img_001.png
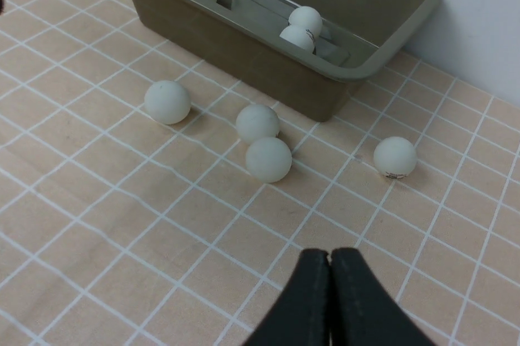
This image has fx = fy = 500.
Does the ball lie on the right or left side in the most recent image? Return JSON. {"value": "left"}
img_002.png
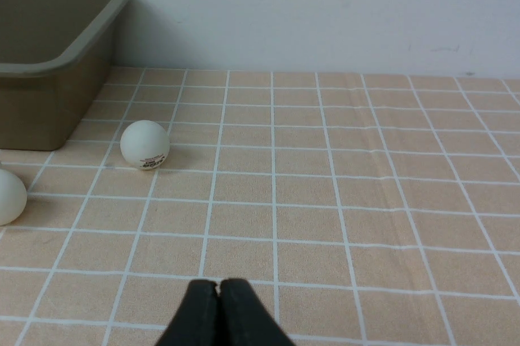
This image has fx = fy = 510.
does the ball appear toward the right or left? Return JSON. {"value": "left"}
